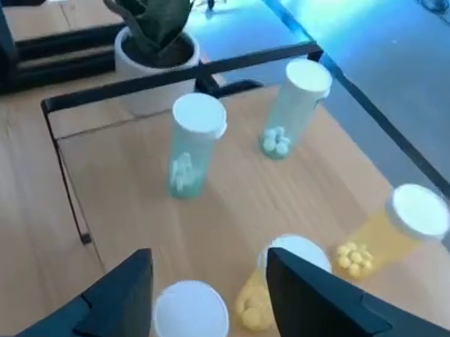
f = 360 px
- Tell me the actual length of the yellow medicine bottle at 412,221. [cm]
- ~6.4cm
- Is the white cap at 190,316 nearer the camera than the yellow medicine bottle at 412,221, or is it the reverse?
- The white cap
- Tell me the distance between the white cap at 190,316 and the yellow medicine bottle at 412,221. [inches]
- ~4.2in
